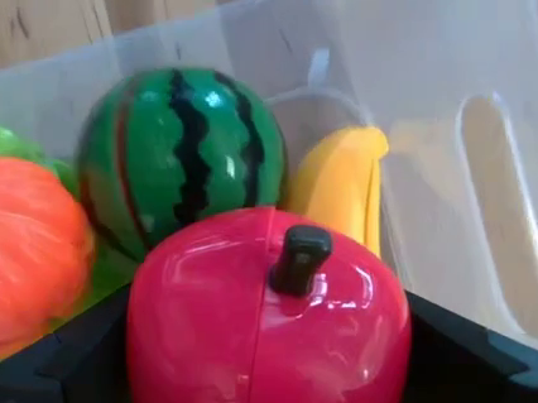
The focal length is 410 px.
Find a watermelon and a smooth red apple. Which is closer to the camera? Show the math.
Watermelon: at (179, 149), depth ≈ 8.9 cm
Smooth red apple: at (269, 335), depth ≈ 6.8 cm
Depths: 6.8 < 8.9
Closer to the camera: smooth red apple
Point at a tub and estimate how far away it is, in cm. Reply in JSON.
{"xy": [481, 140], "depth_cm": 15.1}
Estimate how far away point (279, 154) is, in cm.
10.3
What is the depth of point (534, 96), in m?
0.149
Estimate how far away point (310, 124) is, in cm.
15.8
